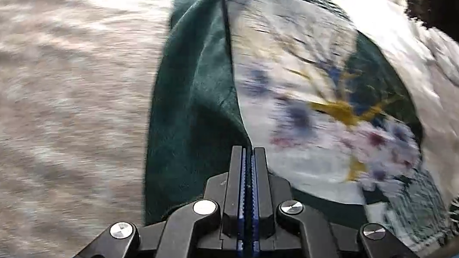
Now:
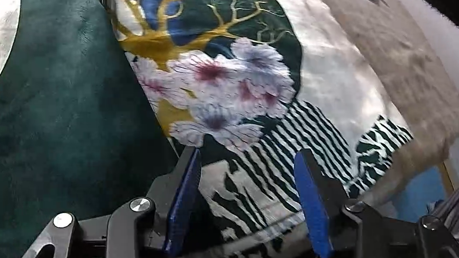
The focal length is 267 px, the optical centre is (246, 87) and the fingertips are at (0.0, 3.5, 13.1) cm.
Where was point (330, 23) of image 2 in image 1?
[438, 110]
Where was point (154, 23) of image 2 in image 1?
[340, 94]
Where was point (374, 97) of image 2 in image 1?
out of view
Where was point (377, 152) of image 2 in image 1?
out of view
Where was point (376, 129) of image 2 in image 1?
out of view
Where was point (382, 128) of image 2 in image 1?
out of view
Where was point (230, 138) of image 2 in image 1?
[386, 187]
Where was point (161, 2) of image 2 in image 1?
[340, 77]
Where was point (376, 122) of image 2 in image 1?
out of view
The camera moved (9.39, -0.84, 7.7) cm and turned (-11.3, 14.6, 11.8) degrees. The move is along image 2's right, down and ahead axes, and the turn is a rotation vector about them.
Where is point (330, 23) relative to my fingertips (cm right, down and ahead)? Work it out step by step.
Same point in image 1: (438, 110)
Lens distortion: too large to triangulate
Estimated depth ≈ 31.6 cm
Right of the camera ≈ 10.5 cm
Down from the camera ≈ -8.0 cm
Offset = (right, down, depth) - fingertips = (10.5, -8.0, 31.6) - (0.0, 3.5, 13.1) = (10.5, -11.5, 18.5) cm
Between the fingers? no
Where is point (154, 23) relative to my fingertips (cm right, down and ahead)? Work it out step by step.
Same point in image 1: (340, 94)
Lens distortion: too large to triangulate
Estimated depth ≈ 19.7 cm
Right of the camera ≈ -7.2 cm
Down from the camera ≈ -5.0 cm
Offset = (right, down, depth) - fingertips = (-7.2, -5.0, 19.7) - (0.0, 3.5, 13.1) = (-7.2, -8.5, 6.6) cm
Between the fingers? no
